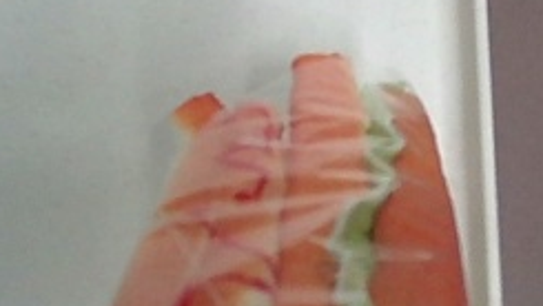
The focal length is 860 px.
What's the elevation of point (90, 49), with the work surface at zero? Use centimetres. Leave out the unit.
0.0
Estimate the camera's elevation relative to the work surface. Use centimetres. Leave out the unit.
22.4
